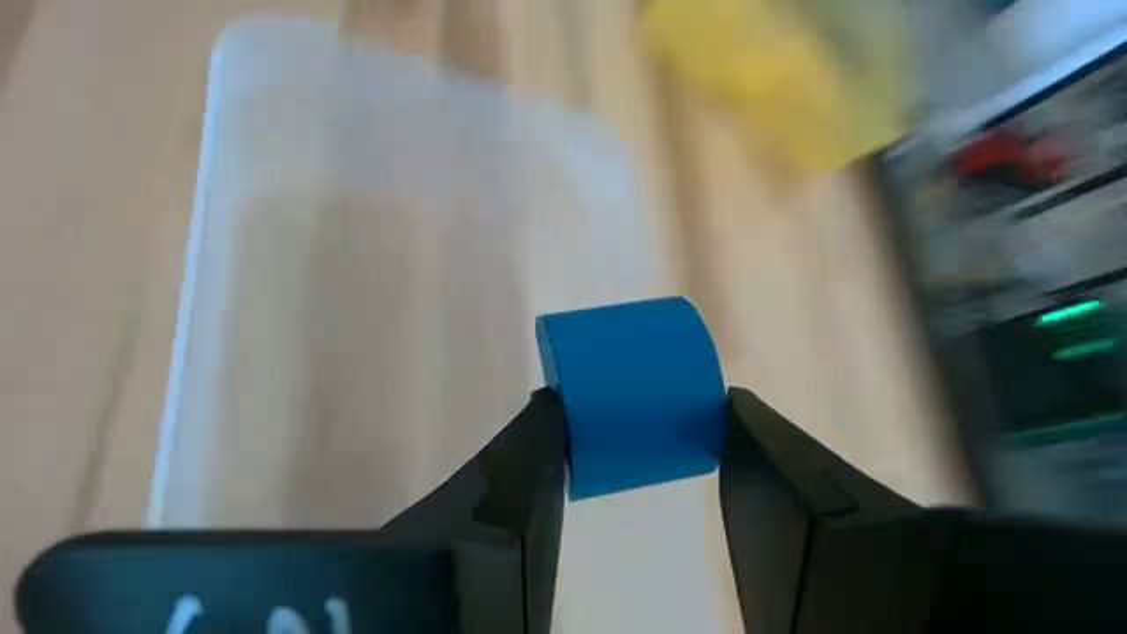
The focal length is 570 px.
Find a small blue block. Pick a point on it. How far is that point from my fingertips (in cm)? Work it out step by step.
Where the fingertips would meet: pixel (625, 417), depth: about 10.9 cm
Small blue block: pixel (627, 353), depth: about 11.3 cm
Forward = object depth - fingertip depth = 11.3 - 10.9 = 0.4 cm
Right of the fingertips: about 0.1 cm
Down from the fingertips: about -1.2 cm
Total distance = sqrt(forward^2 + right^2 + down^2) = sqrt(0.4^2 + 0.1^2 + (-1.2)^2) = 1.3 cm
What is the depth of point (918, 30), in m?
3.634
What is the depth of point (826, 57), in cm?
36.2
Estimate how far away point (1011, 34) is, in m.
3.469
